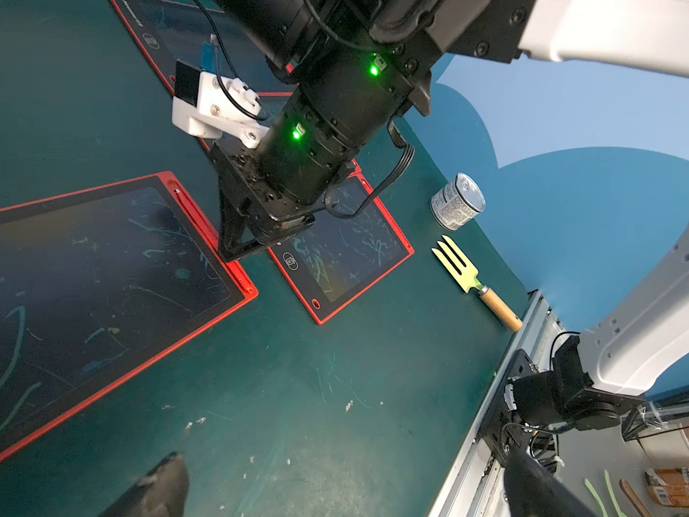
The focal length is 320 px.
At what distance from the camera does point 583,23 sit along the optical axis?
131 millimetres

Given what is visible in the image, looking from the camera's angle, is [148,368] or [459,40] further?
[148,368]

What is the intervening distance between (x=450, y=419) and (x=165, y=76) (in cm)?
48.6

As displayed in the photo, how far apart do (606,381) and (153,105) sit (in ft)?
1.771

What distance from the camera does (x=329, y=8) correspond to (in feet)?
0.521

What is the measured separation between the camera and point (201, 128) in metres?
0.245

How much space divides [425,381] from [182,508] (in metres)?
0.331

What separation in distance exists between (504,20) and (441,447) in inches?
14.25

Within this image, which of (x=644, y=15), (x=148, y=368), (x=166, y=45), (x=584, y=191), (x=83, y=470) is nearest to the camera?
(x=644, y=15)

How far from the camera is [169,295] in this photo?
26.0 cm

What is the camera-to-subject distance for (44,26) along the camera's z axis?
305 mm

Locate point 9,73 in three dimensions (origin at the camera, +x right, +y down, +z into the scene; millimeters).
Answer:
(-274, -141, 269)

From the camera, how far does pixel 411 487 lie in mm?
306

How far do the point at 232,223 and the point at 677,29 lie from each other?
253 millimetres

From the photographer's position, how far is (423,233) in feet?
1.682

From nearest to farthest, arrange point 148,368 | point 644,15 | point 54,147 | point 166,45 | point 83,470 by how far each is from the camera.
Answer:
1. point 644,15
2. point 83,470
3. point 148,368
4. point 54,147
5. point 166,45

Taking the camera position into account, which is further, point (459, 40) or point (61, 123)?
point (61, 123)

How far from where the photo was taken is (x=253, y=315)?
29.3 cm

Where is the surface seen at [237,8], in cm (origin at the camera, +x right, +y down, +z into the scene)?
(-5.1, -11.3, 15.9)

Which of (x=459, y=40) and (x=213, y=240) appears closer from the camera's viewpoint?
(x=459, y=40)

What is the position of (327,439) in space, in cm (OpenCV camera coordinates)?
(-1.5, 15.2, 28.0)

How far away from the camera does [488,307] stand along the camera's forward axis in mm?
524

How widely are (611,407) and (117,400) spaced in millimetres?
471
